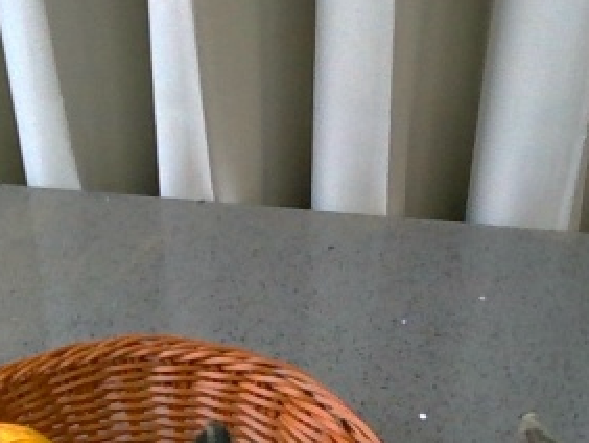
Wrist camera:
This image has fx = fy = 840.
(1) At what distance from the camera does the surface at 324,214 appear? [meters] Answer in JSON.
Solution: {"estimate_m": 0.690}
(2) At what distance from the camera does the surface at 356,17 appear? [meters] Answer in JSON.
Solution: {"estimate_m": 0.600}
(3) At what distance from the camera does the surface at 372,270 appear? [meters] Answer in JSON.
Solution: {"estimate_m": 0.609}
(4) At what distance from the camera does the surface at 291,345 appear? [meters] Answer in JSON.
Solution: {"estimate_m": 0.524}
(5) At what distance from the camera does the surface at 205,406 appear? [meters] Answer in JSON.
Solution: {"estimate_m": 0.395}
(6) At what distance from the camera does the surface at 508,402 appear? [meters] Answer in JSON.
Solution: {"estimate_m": 0.477}
